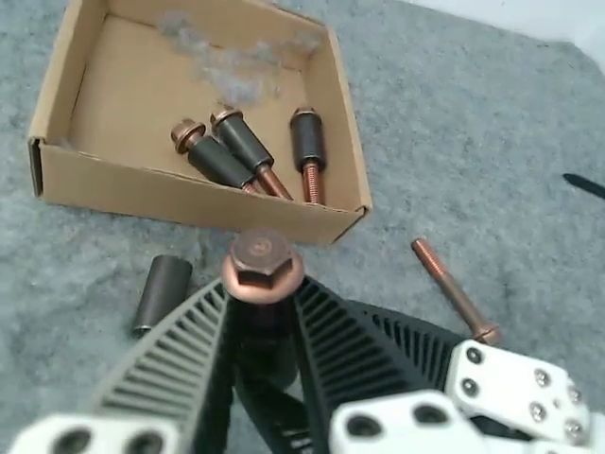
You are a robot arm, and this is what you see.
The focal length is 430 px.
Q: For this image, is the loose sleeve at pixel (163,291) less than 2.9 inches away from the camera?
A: No
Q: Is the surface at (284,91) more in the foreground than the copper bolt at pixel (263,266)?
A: No
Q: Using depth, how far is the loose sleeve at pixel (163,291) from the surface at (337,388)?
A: 3.6 inches
